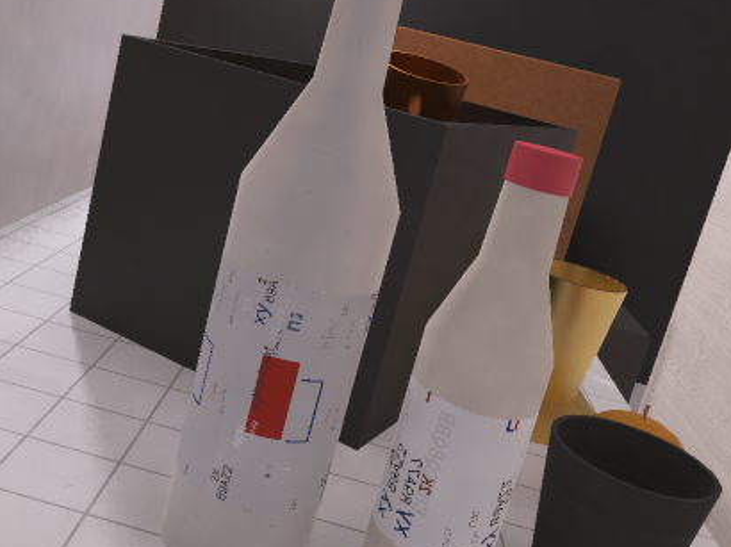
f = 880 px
I want to know how far pixel [230, 179] is from the camera. Report lengths in centimetres.
60.4 cm

What's the distance from my viewpoint to the bottle seen at [293, 300] (centimetres)?
38.4 cm

How far does the camera sit from the cup seen at [612, 524] (centimetres)?
44.1 cm

